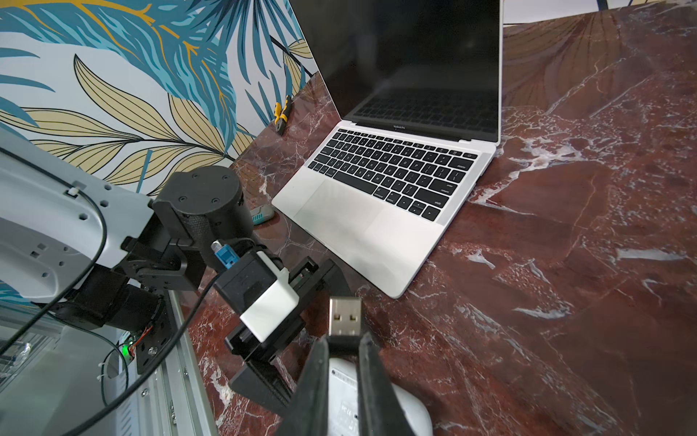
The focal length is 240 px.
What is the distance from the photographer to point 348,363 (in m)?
0.228

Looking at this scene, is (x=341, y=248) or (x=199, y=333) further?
(x=199, y=333)

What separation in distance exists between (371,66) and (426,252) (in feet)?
0.816

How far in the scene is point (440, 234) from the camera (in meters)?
0.269

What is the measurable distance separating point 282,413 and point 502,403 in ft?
0.552

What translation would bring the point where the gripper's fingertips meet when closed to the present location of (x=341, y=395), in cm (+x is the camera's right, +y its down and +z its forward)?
(-0.1, 9.6, 11.7)

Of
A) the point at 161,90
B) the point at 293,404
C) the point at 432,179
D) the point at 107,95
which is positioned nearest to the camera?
the point at 293,404

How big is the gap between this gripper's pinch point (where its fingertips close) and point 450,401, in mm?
161

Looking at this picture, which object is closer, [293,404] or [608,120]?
[293,404]

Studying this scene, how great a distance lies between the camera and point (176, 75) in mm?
605

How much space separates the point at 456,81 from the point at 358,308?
0.277 meters

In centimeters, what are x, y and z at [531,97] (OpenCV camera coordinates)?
(24.9, -14.3, 32.2)

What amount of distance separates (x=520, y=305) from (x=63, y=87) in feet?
2.741

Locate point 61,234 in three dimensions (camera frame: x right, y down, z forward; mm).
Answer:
(-244, 16, 211)

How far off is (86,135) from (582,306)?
85.9 centimetres

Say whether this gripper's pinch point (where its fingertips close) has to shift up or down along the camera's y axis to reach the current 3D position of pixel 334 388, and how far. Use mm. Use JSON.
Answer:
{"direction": "down", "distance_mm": 94}

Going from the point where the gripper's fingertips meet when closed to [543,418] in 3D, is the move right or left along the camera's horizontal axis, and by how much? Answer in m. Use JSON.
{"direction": "right", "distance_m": 0.139}

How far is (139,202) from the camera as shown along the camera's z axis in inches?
9.78

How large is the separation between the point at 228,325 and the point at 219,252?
200mm

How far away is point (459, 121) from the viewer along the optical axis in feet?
1.014

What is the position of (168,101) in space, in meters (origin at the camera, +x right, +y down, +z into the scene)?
(-0.435, -0.263, 0.612)

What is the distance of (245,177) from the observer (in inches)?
23.72

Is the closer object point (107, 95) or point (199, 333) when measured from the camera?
point (199, 333)

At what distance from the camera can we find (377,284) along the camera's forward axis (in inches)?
10.68

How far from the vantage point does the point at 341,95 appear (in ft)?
1.452

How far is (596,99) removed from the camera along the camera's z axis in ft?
0.913

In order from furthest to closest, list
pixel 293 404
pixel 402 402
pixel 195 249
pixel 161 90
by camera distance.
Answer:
pixel 161 90
pixel 195 249
pixel 402 402
pixel 293 404
